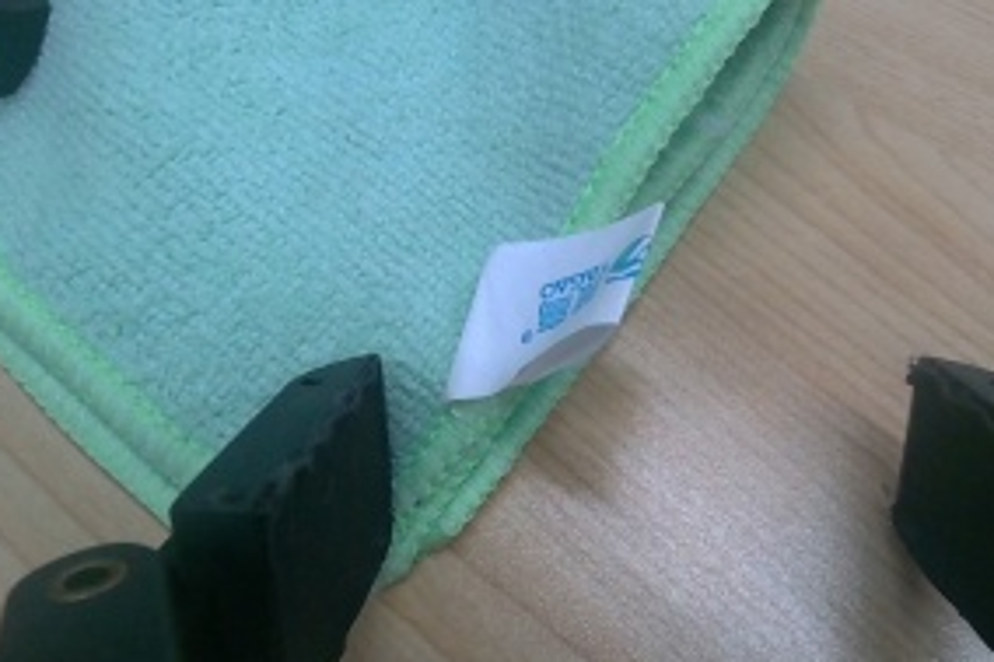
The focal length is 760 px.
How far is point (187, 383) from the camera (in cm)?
9.7
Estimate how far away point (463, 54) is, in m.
0.119
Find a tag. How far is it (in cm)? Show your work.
Location: (551, 295)
Endpoints: (539, 242), (571, 364)
Size in pixels = √((571 − 539)² + (364 − 242)²) = 126 px
Actual size ≈ 1.7 cm
Distance = focal length × actual size ÷ size in pixels = 760 × 1.7 ÷ 126 = 10.3 cm
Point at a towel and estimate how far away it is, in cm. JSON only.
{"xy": [306, 117], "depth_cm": 10.7}
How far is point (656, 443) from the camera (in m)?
0.110
